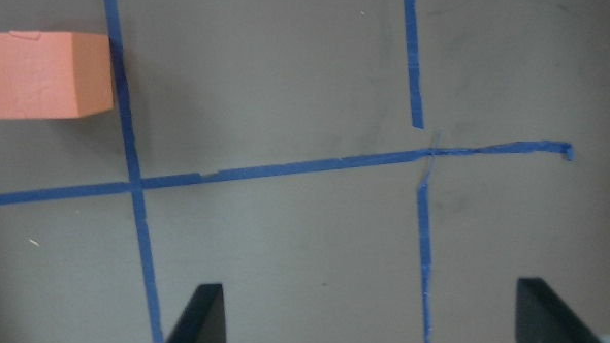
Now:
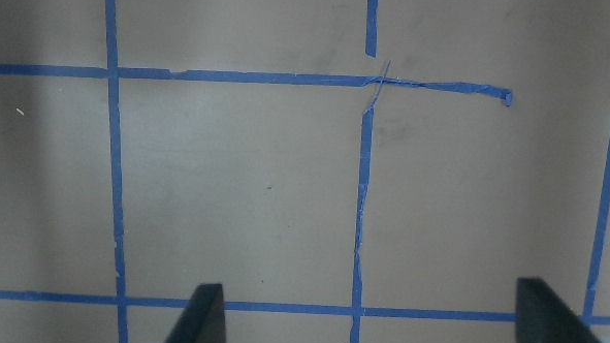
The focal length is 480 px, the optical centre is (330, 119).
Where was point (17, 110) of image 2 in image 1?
[30, 241]
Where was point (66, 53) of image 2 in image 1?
[80, 170]
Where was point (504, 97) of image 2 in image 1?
[564, 151]
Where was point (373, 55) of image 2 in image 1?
[420, 126]
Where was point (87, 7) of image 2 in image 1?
[98, 118]
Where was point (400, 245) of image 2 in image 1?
[474, 323]
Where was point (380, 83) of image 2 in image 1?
[431, 155]
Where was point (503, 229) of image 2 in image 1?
[579, 290]
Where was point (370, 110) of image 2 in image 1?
[424, 185]
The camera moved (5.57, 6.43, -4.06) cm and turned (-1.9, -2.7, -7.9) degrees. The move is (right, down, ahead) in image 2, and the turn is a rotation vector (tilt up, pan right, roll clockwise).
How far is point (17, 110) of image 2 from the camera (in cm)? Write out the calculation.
Same point in image 1: (30, 241)
Lens distortion: small
Without the rotation = (30, 241) rotated by (1.9, 2.7, 7.9) degrees = (50, 182)
Parallax in y = 182 − 110 = 72 px
Pixels from centre = 182 − 119 = 63 px
Depth = (focal length × move down − pixels from centre × move ahead) / parallax = (480 × 6.43 − 63 × (-4.06)) / 72 = (3086.4 − (-255.78)) / 72 = 3342.18 / 72 = 46.4 cm
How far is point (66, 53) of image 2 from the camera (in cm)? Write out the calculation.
Same point in image 1: (80, 170)
Lens distortion: small
Without the rotation = (80, 170) rotated by (1.9, 2.7, 7.9) degrees = (105, 121)
Parallax in y = 121 − 53 = 68 px
Pixels from centre = 121 − 119 = 2 px
Depth = (focal length × move down − pixels from centre × move ahead) / parallax = (480 × 6.43 − 2 × (-4.06)) / 68 = (3086.4 − (-8.12)) / 68 = 3094.52 / 68 = 45.5 cm
